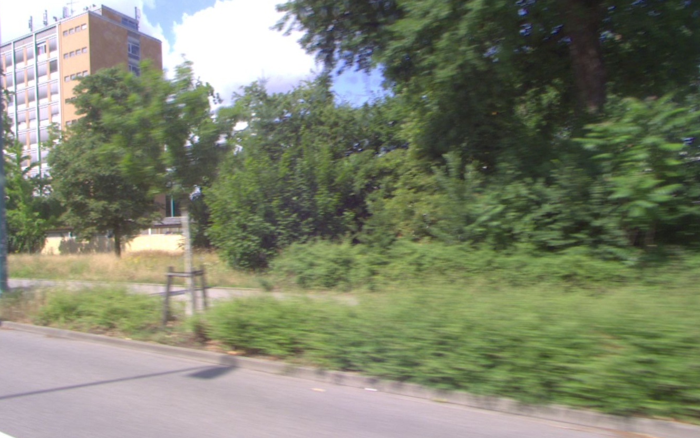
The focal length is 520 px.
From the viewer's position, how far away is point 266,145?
22394 mm

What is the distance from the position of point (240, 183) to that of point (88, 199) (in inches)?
495

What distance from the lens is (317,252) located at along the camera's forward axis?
48.9 feet

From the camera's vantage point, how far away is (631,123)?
1021 cm

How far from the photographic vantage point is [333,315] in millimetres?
6117

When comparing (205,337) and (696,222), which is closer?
(205,337)

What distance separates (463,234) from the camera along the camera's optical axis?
42.2 ft

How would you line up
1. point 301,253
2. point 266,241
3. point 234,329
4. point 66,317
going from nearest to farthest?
point 234,329
point 66,317
point 301,253
point 266,241

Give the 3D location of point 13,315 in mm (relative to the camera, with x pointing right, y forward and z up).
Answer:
(-7103, 10371, -1946)

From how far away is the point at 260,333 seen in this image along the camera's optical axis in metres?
6.92

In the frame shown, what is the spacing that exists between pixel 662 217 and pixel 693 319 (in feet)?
20.7

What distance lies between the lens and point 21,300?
35.7ft

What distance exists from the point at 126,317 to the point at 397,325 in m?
5.29

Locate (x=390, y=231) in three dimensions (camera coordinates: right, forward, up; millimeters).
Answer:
(1068, 14010, -341)

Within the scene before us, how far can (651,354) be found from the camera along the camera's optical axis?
446 centimetres

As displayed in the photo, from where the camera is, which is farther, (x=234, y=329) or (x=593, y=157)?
(x=593, y=157)

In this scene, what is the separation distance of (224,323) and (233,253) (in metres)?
11.8

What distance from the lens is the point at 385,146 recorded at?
93.6 feet

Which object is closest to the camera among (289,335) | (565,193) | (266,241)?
(289,335)

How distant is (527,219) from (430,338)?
698cm

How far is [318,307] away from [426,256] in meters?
6.56

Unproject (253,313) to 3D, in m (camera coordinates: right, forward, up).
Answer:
(-1.33, 6.98, -1.25)
